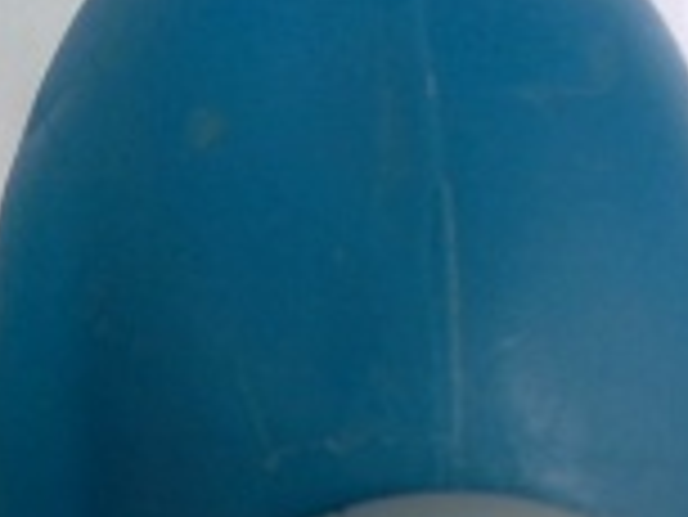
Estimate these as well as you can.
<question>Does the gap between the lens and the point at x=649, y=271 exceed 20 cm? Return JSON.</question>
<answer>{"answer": false}</answer>
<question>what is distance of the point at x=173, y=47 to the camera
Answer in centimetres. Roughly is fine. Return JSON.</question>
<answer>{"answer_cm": 8}</answer>
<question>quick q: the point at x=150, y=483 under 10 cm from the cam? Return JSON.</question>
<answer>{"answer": true}</answer>
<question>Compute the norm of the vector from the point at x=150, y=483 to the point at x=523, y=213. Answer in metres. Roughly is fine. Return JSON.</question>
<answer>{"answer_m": 0.04}</answer>
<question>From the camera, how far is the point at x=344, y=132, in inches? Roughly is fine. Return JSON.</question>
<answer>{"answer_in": 3}</answer>
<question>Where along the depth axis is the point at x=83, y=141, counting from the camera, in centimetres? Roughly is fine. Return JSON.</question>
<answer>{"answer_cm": 8}</answer>
